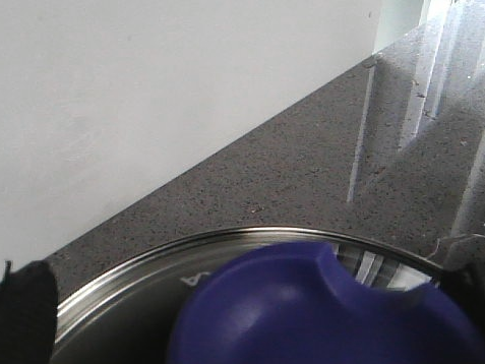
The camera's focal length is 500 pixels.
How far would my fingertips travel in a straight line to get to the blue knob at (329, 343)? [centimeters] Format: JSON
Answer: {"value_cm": 2.3}
